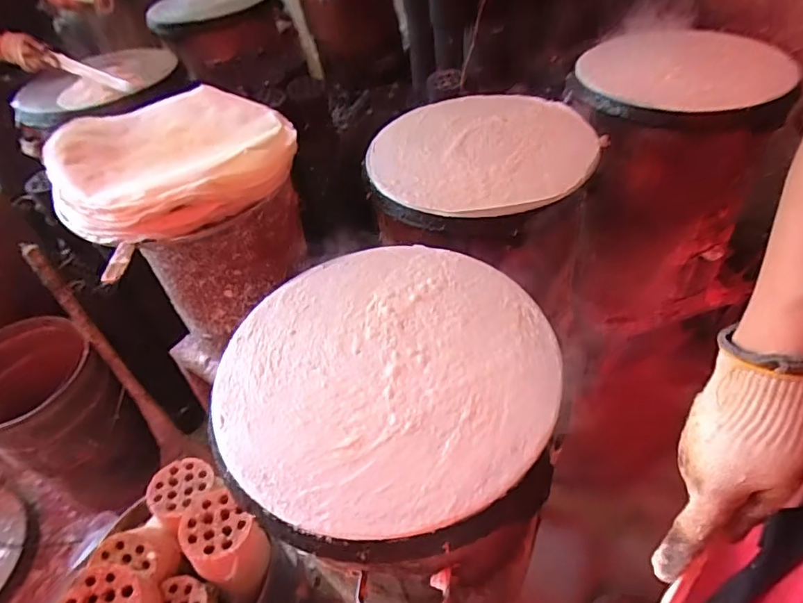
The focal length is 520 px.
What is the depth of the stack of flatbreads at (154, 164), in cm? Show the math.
Edge pixels: (51, 196), (296, 131)
True size: about 42.9 cm
Apparent size = sqrt((296 - 51)^2 + (196 - 131)^2) = 253 px
Distance = focal length * true size / apparent size = 520 * 42.9 / 253 = 88.2 cm
